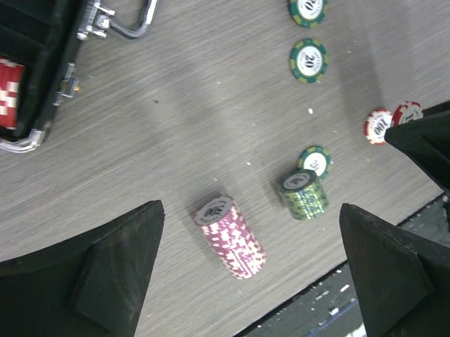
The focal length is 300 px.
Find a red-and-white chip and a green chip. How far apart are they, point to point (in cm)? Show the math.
Red-and-white chip: at (377, 124), depth ~ 33.3 cm
Green chip: at (309, 61), depth ~ 28.3 cm
Difference across the image ~ 9.8 cm
Depth difference = 33.3 - 28.3 = 5.0 cm
Straight-line distance = sqrt(difference across the image**2 + depth difference**2) = sqrt(9.8**2 + 5.0**2) = 11.0 cm
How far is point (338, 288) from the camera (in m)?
0.38
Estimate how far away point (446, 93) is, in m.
0.37
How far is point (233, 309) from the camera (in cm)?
32.6
